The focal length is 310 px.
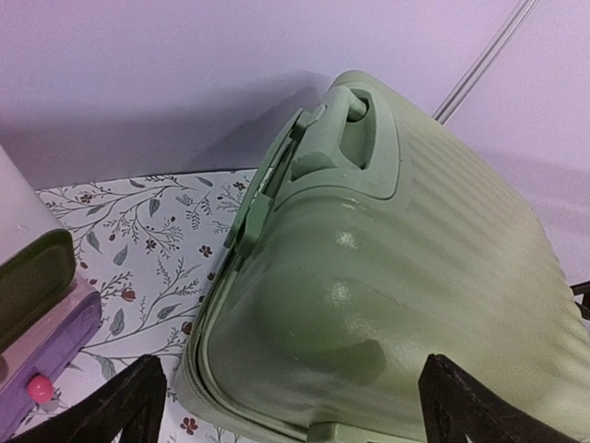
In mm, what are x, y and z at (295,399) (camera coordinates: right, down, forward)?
(2, 87, 134)

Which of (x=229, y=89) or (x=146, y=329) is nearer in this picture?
(x=146, y=329)

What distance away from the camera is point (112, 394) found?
0.065 m

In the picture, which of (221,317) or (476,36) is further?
(476,36)

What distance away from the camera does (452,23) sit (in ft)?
1.559

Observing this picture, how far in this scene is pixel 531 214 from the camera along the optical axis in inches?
14.95

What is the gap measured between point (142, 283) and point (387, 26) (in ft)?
1.641

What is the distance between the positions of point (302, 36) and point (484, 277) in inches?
13.96

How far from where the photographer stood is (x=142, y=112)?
1.105 ft

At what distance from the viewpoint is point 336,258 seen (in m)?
0.127

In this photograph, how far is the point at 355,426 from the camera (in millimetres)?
141

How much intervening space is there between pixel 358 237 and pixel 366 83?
261 mm

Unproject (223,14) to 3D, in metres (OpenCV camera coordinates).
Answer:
(-0.075, -0.222, 0.290)

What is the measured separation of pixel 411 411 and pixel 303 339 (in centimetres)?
6.9

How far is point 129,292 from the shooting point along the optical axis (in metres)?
0.304

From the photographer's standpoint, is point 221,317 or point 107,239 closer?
point 221,317

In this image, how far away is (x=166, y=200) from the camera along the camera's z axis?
409 mm
